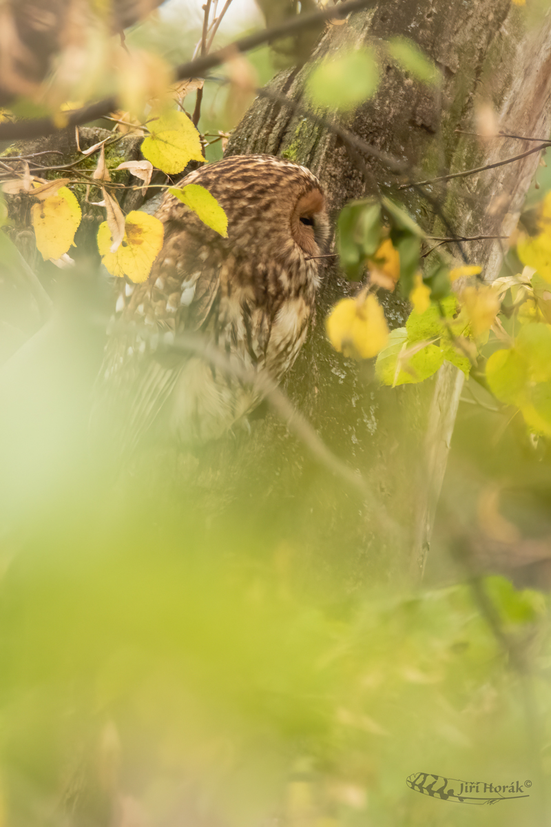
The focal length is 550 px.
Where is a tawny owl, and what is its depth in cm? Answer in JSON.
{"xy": [217, 302], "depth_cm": 44.3}
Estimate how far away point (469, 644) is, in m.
0.341
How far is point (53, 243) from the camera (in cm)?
31.5
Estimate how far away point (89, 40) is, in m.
0.233
